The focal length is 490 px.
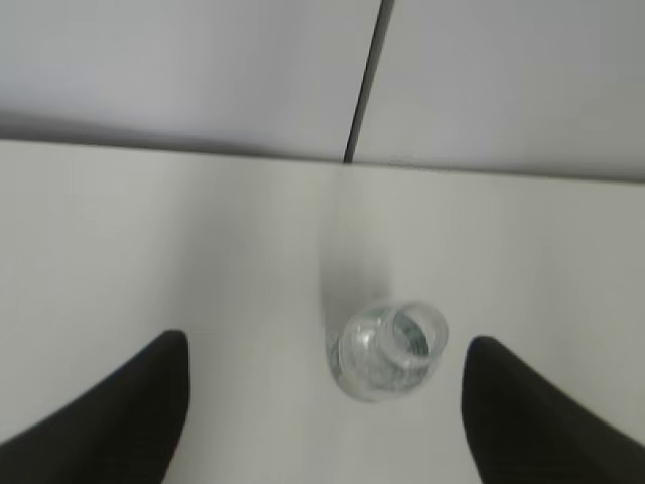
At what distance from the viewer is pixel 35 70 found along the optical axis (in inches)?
15.96

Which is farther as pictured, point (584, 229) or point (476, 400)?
point (584, 229)

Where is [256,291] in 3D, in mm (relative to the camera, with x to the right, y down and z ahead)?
(-56, 56, 420)

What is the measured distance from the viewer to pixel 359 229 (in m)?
0.449

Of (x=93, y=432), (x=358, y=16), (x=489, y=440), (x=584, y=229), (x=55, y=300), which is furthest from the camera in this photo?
(x=584, y=229)

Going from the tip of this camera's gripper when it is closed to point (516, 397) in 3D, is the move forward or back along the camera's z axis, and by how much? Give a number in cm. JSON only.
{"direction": "back", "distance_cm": 2.8}

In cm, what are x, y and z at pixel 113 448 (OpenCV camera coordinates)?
(-3.3, 3.5, 7.9)

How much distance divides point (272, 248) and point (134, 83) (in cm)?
18.0

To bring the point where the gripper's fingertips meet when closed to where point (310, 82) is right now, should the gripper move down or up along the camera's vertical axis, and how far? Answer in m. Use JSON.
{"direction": "up", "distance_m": 0.148}

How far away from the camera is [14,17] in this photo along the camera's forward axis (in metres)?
0.351

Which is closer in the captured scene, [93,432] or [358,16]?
[93,432]

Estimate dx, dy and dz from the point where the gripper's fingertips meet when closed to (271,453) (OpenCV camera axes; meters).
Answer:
(-0.040, 0.138, 0.253)

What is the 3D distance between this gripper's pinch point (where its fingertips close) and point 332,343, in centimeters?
29.4

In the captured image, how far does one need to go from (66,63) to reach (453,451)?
42.6cm

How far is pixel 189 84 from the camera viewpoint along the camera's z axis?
413 millimetres

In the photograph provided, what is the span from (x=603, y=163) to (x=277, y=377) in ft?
1.295

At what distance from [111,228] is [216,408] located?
0.588 ft

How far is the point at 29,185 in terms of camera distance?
0.446 m

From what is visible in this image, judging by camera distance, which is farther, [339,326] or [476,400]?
[339,326]

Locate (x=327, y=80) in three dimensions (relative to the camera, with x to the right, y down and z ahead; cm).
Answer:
(0.4, -11.7, 39.9)

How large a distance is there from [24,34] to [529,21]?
1.179 feet

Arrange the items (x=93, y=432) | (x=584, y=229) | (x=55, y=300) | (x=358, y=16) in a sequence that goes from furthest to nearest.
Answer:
(x=584, y=229) → (x=55, y=300) → (x=358, y=16) → (x=93, y=432)

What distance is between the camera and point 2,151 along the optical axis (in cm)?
45.7

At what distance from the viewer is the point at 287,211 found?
45.3 cm

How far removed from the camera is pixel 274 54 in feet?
1.230

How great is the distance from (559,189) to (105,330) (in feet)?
1.396

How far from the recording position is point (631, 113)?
43.5 centimetres
